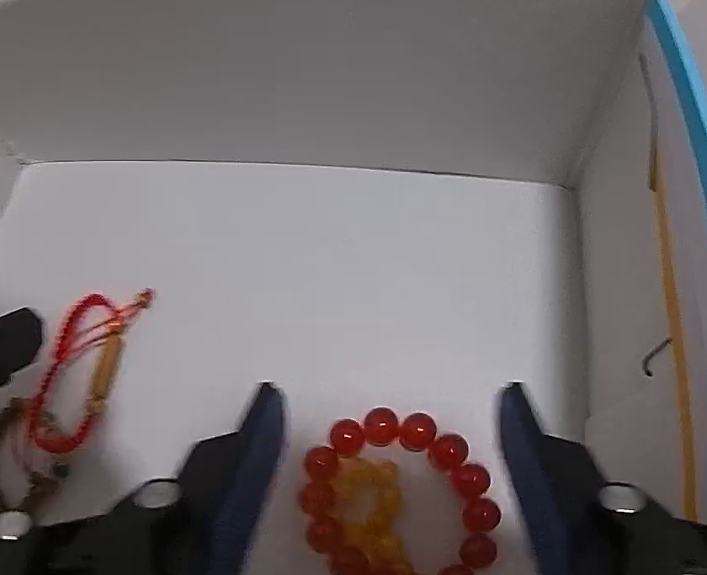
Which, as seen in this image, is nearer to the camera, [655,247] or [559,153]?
[655,247]

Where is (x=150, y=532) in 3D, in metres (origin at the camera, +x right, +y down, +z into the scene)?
(-0.031, 0.037, 0.068)

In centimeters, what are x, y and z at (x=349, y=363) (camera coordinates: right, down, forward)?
(-0.2, 3.0, 20.7)

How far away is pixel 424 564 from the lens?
0.554 ft

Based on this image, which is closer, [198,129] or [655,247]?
[655,247]

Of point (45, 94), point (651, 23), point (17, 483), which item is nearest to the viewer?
point (651, 23)

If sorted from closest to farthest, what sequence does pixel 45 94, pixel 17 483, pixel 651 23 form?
pixel 651 23 < pixel 17 483 < pixel 45 94

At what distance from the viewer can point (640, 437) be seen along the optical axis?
0.133 meters

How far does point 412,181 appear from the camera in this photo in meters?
0.243

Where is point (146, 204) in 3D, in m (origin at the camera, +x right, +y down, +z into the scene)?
(-0.108, -0.042, 0.252)

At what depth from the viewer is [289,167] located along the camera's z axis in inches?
9.96

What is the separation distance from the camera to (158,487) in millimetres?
78

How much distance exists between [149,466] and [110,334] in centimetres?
6.3

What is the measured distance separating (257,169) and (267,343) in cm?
9.2

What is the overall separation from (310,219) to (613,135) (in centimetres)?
13.7

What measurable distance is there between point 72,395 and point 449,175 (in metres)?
0.207

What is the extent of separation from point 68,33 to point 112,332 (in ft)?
0.448

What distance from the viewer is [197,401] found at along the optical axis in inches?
8.11

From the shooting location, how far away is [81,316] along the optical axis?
226 mm

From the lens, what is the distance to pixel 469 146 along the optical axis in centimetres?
22.2

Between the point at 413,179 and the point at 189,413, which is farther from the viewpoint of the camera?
the point at 413,179

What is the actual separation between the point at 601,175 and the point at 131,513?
19.8cm

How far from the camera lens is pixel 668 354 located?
0.392ft
